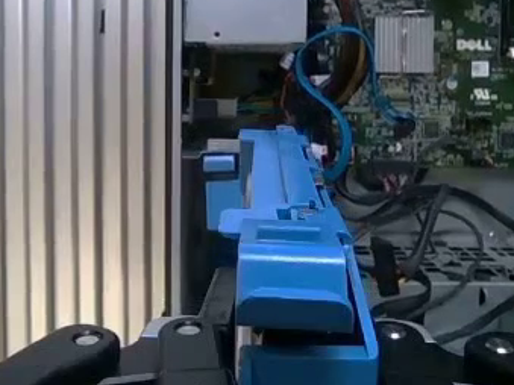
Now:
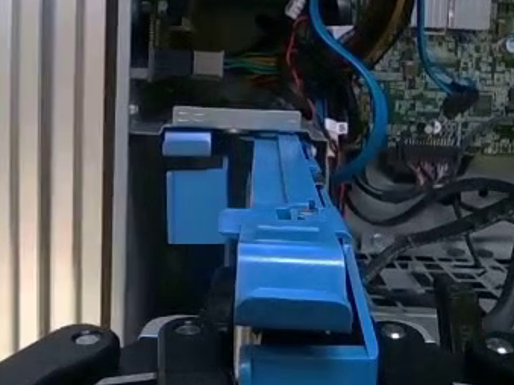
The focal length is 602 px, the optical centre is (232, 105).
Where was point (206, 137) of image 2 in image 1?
[231, 158]
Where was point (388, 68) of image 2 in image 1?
[360, 104]
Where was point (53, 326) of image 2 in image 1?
[107, 311]
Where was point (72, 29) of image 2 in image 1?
[117, 79]
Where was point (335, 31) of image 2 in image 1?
[317, 79]
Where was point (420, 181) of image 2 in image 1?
[387, 188]
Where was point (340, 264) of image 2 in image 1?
on the gripper
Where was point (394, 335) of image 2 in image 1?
on the gripper
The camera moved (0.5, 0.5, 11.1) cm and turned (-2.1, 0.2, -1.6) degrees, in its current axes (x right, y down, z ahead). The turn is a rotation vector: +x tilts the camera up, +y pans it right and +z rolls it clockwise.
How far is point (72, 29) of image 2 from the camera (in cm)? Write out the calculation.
Match in image 1: (117, 79)
Lens distortion: small
With the camera's turn undone = (117, 79) rotated by (2.1, -0.2, 1.6) degrees = (116, 54)
Parallax in x = 116 - 72 = 44 px
Pixels from centre = 116 - 232 = -116 px
Depth = (focal length · move right - pixels from centre · move ahead) / parallax = (602 · 0.5 - (-116) · 11.1) / 44 = (301 - (-1287.6)) / 44 = 1588.6 / 44 = 36.1 cm
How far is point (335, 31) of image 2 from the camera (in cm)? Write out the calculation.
Match in image 1: (317, 79)
Lens distortion: small
With the camera's turn undone = (317, 79) rotated by (2.1, -0.2, 1.6) degrees = (316, 59)
Parallax in y = 59 - 31 = 28 px
Pixels from centre = 59 - 105 = -46 px
Depth = (focal length · move down - pixels from centre · move ahead) / parallax = (602 · 0.5 - (-46) · 11.1) / 28 = (301 - (-510.6)) / 28 = 811.6 / 28 = 29.0 cm
